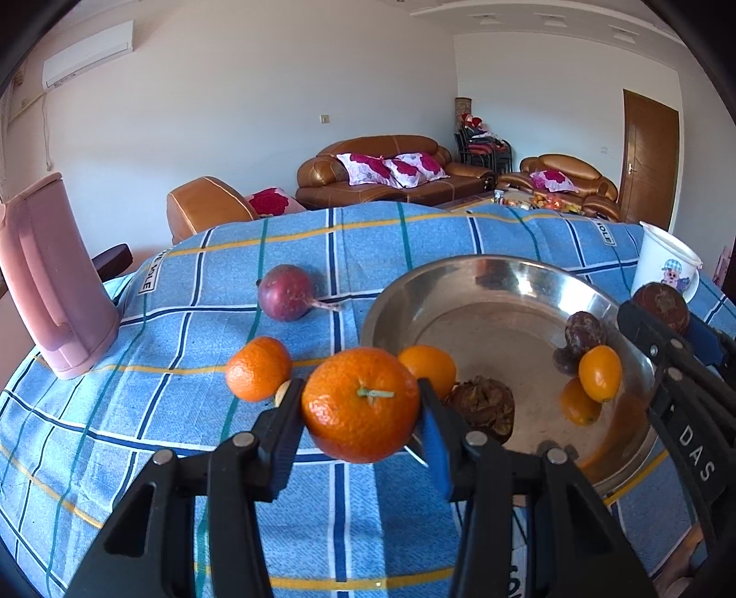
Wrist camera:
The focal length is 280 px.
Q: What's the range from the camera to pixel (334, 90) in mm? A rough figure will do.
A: 2152 mm
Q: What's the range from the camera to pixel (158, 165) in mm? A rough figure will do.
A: 1519 mm
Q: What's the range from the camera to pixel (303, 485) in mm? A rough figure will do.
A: 135 mm
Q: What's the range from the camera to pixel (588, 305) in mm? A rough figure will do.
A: 199 mm
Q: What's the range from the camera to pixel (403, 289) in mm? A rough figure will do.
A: 227 mm
